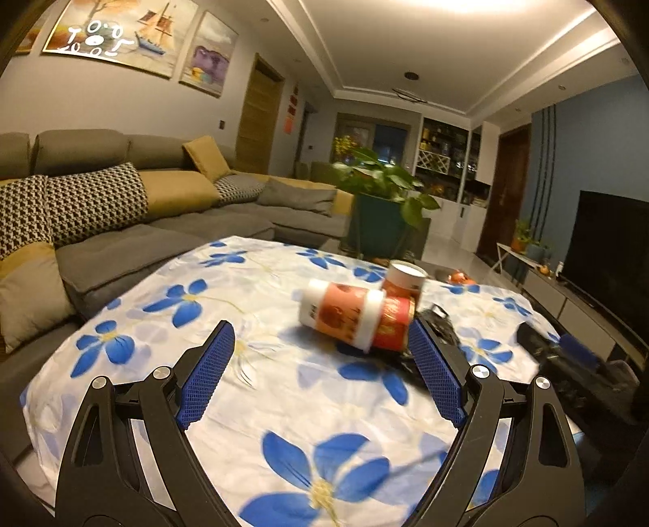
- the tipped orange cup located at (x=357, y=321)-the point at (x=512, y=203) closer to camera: tipped orange cup located at (x=357, y=321)
